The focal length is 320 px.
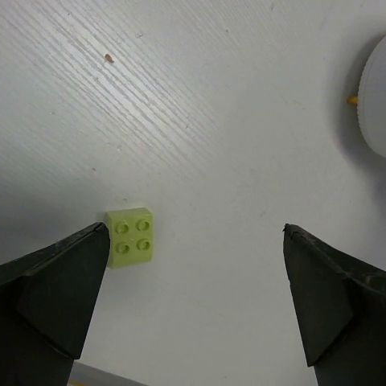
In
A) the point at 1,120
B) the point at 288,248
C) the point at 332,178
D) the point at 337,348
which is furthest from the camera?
the point at 332,178

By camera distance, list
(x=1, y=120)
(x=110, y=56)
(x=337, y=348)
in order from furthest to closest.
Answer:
(x=110, y=56)
(x=1, y=120)
(x=337, y=348)

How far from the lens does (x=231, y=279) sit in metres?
0.322

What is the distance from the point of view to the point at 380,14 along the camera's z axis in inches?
13.26

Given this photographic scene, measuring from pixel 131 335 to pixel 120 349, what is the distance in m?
0.016

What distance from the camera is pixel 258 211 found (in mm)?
318

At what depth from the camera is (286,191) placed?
13.01 inches

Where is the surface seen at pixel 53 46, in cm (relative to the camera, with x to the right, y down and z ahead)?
(-9.1, -9.5, 20.9)

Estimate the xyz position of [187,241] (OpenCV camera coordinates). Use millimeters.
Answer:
(-5, 43, 288)

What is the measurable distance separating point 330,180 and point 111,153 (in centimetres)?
25.1

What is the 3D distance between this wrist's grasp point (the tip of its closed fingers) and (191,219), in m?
0.136

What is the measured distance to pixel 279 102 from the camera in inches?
11.86

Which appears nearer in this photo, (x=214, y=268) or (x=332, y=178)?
(x=214, y=268)

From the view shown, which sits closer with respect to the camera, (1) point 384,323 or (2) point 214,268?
(1) point 384,323

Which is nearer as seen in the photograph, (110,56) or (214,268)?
(110,56)

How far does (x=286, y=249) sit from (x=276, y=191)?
7.43 inches

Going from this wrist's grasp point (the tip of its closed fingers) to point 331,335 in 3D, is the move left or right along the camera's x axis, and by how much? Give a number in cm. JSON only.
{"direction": "right", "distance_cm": 3.9}

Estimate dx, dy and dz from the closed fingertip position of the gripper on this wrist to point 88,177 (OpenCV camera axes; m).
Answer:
(-0.078, -0.030, 0.088)

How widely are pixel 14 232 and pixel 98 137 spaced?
8.8 cm

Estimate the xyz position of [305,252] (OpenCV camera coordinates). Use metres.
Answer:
(0.041, 0.022, 0.113)

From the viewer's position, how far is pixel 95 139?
0.766ft

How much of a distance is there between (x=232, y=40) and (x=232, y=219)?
0.160 metres

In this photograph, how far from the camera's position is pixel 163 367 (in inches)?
12.12

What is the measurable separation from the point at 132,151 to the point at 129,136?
0.012 m

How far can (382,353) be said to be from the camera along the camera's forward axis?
0.213ft

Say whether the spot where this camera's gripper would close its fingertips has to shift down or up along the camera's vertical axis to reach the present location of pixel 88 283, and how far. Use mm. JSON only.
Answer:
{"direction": "down", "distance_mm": 18}

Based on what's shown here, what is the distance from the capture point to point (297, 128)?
31.8 centimetres
